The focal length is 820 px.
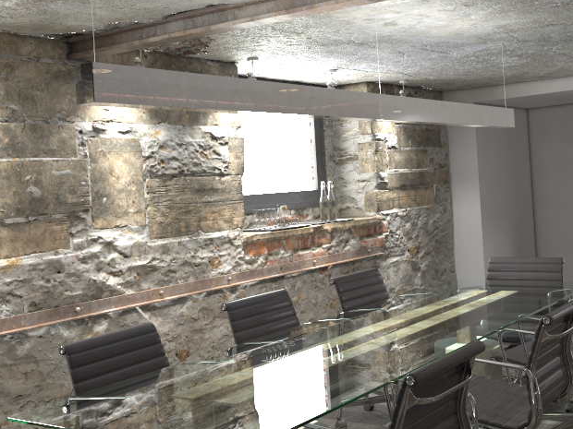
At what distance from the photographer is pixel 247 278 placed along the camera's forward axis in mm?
5117

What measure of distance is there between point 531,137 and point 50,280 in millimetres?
5876

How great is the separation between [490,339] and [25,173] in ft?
8.09

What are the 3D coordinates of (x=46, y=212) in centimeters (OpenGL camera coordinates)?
(-114, 1, -399)

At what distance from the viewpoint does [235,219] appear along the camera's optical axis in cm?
509

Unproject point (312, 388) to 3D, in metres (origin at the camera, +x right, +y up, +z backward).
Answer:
(0.09, -0.56, -2.67)

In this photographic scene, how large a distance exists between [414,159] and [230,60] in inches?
98.4

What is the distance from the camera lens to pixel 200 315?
481cm

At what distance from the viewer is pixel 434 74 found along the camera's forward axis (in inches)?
244

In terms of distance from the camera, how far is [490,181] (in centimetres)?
759

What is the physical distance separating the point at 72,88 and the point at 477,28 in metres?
2.13

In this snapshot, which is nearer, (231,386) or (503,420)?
(231,386)

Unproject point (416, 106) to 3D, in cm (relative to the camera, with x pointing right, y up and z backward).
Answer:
(61, 51, -380)

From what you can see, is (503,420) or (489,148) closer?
(503,420)

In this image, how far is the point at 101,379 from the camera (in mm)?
3121

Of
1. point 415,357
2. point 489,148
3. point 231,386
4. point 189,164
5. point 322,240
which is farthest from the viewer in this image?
point 489,148

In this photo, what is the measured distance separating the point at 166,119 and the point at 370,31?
4.11 ft

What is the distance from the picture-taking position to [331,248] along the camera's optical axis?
19.4 ft

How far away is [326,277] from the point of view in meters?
5.85

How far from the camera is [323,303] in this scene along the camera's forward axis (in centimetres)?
583

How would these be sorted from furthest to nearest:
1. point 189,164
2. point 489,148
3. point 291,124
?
point 489,148 → point 291,124 → point 189,164

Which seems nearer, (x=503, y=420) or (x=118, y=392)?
(x=118, y=392)

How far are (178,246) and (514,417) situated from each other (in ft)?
7.29
